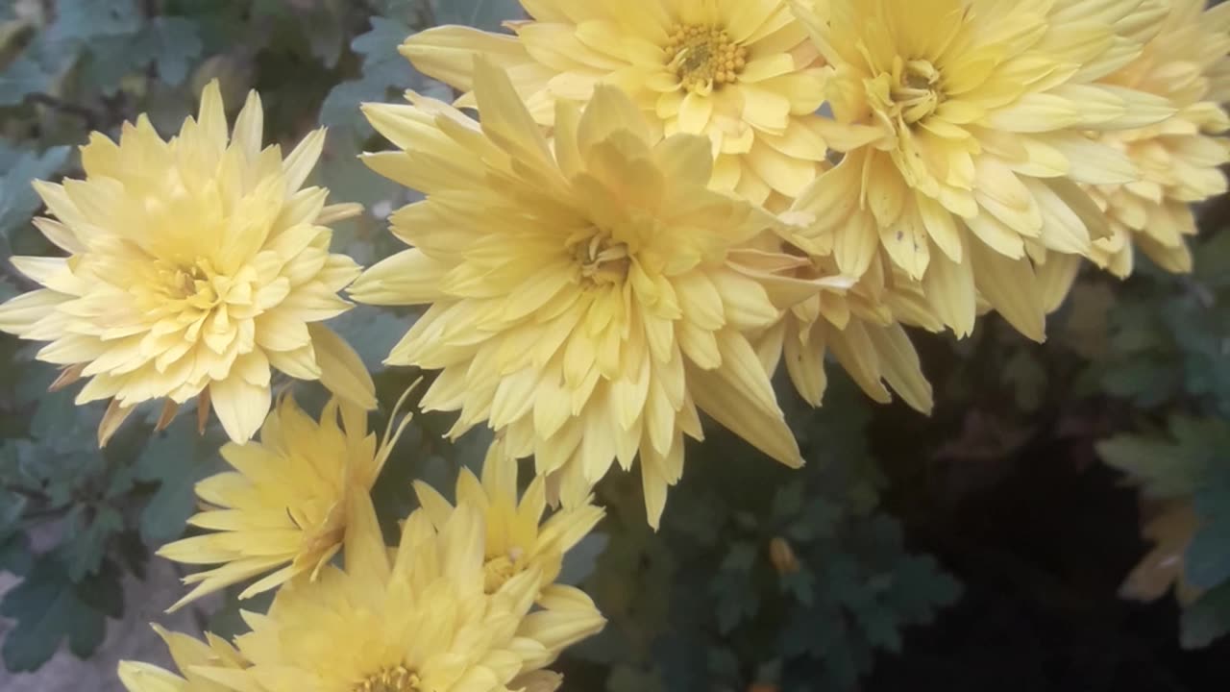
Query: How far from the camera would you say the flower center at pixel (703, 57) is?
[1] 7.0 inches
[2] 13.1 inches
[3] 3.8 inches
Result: 1
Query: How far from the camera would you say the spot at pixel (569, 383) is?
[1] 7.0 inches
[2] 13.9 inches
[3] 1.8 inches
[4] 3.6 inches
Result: 1
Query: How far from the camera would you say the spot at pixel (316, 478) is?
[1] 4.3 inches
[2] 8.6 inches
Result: 2
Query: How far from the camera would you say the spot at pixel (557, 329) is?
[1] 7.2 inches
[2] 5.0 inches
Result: 1
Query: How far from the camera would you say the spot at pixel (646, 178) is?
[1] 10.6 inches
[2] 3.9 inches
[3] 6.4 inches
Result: 3
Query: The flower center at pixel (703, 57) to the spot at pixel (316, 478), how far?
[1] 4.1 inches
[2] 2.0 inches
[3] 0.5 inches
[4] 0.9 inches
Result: 1
